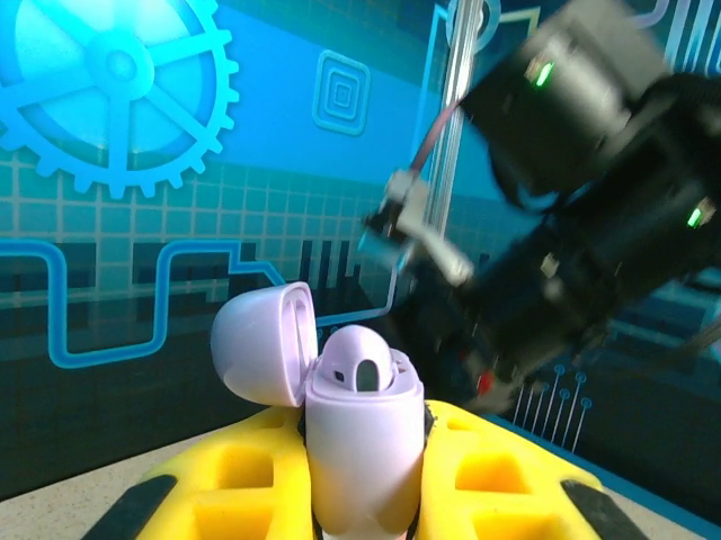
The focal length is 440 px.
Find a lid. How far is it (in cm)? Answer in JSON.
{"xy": [265, 343], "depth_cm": 7.0}
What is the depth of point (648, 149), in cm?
17.8
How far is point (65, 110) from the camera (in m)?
0.454
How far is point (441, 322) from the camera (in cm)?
19.4
